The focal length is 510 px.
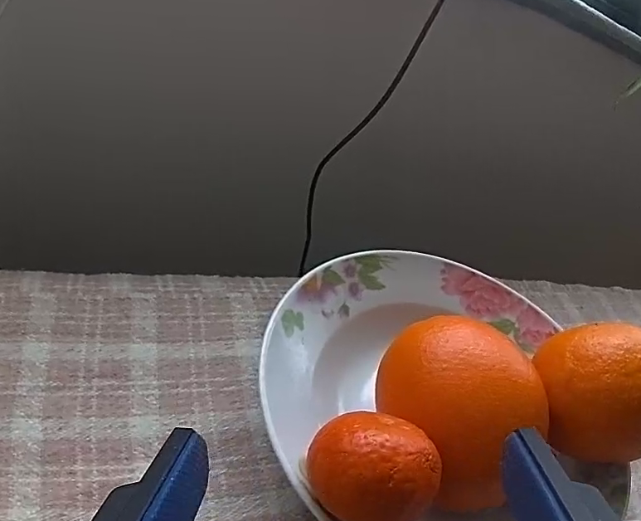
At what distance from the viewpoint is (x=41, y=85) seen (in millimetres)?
278

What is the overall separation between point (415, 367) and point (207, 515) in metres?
0.093

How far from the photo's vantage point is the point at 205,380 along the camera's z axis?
0.212 m

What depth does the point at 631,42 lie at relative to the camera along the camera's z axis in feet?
1.234

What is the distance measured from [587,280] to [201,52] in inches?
21.79

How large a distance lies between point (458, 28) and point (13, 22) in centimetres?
30.1

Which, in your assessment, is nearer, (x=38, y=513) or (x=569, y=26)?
(x=38, y=513)

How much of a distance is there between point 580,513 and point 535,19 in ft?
1.250

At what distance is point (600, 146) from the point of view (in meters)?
0.455

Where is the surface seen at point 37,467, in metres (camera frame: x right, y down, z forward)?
(-0.107, 0.074, 0.157)

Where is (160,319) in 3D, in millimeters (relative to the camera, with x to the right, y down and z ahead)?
(-75, 27, 229)

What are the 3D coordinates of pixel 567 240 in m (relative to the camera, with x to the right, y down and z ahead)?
(0.284, -0.027, 0.541)

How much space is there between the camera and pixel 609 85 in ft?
1.327

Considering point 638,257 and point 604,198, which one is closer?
point 604,198

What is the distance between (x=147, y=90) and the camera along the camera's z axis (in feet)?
1.008

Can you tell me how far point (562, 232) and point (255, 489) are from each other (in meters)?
0.473

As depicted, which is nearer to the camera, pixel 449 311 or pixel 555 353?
pixel 555 353

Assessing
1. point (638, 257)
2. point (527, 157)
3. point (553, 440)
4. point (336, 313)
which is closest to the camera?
point (553, 440)

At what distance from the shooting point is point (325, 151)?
1.245 feet

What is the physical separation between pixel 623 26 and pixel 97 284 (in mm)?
503

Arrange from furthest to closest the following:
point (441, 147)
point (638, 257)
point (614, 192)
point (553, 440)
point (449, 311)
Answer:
point (638, 257)
point (614, 192)
point (441, 147)
point (449, 311)
point (553, 440)

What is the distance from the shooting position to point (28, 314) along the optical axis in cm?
20.6

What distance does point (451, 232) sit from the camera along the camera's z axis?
47.8 centimetres
